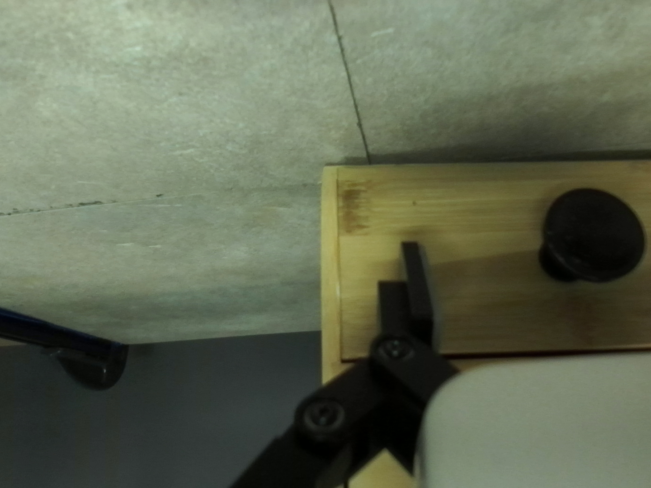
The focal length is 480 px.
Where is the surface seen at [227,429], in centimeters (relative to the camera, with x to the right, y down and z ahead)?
(-10.1, 19.2, 50.6)

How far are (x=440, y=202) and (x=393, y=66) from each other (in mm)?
54

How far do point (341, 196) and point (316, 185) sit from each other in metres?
0.033

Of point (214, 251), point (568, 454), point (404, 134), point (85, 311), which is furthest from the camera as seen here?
point (85, 311)

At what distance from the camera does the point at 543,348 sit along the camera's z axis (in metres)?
0.152

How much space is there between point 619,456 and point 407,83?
12.0 cm

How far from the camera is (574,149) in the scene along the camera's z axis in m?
0.186

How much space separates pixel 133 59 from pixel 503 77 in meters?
0.110

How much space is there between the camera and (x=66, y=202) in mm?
224

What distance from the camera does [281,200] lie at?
225 mm

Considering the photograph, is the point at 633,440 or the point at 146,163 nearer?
the point at 633,440

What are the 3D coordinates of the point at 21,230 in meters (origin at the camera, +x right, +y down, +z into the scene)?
(-0.151, -0.007, 0.252)

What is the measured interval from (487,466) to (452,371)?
0.105ft

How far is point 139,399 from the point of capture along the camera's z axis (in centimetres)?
53.2

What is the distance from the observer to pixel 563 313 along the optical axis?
157 mm

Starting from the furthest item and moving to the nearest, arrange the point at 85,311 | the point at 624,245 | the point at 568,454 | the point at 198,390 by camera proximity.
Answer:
the point at 198,390
the point at 85,311
the point at 624,245
the point at 568,454

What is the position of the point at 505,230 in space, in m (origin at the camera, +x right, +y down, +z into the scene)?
(0.065, -0.005, 0.170)

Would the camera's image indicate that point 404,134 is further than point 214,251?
No

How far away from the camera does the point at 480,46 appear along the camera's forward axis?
136 millimetres

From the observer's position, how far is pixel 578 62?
0.141 metres

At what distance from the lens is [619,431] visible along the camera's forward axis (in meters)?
0.065

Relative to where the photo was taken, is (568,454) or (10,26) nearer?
(568,454)

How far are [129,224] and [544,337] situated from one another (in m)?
0.197
